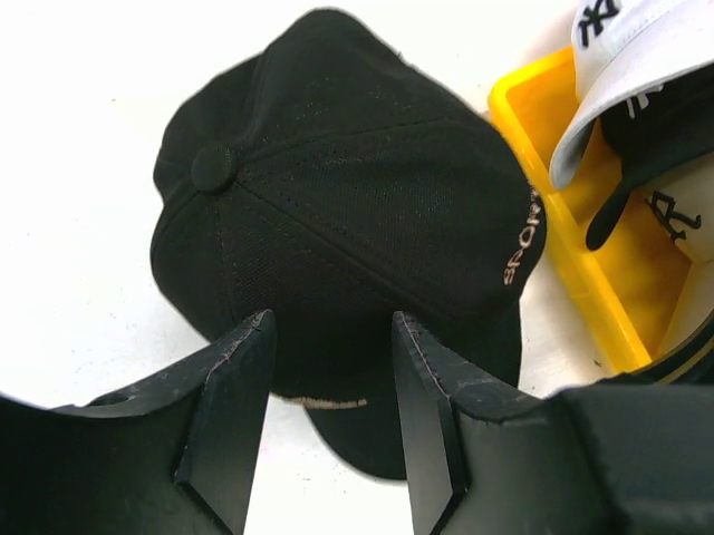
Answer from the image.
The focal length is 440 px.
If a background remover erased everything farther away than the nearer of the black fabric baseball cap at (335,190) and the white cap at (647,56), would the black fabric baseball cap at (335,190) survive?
yes
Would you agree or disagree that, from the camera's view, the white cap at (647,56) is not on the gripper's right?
disagree
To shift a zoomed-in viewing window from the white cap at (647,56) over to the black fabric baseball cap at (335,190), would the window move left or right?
left
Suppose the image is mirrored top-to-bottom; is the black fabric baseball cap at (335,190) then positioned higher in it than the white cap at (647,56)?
yes
